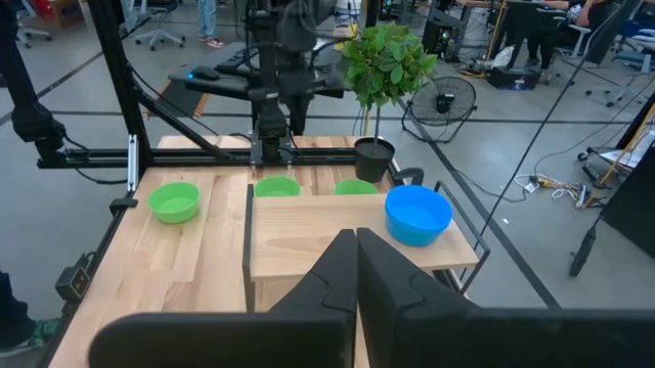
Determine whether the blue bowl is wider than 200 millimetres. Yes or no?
No

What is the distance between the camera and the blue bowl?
626 millimetres

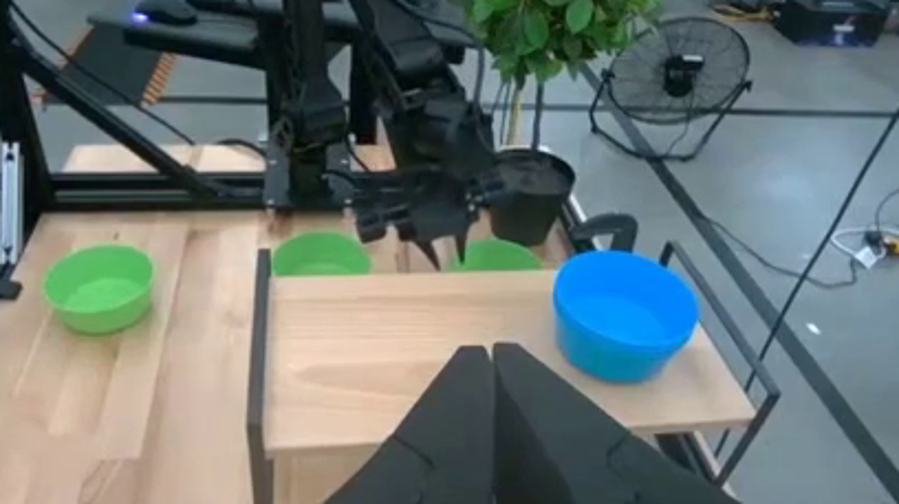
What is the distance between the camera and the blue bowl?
626 millimetres

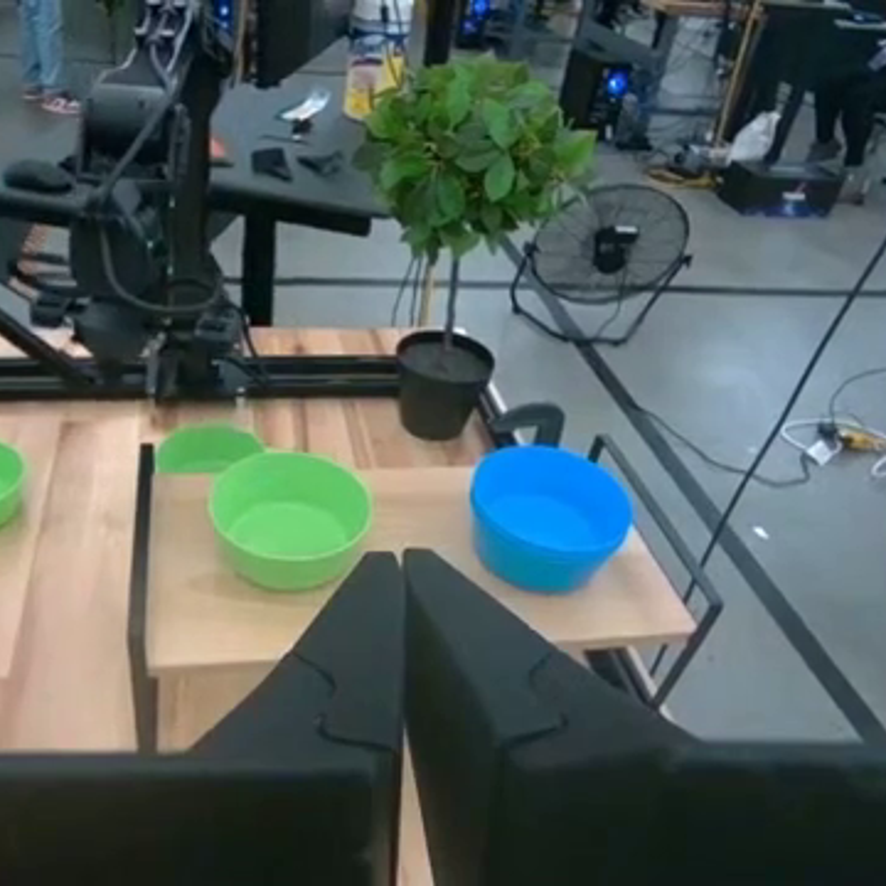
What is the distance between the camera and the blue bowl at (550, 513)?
626 millimetres

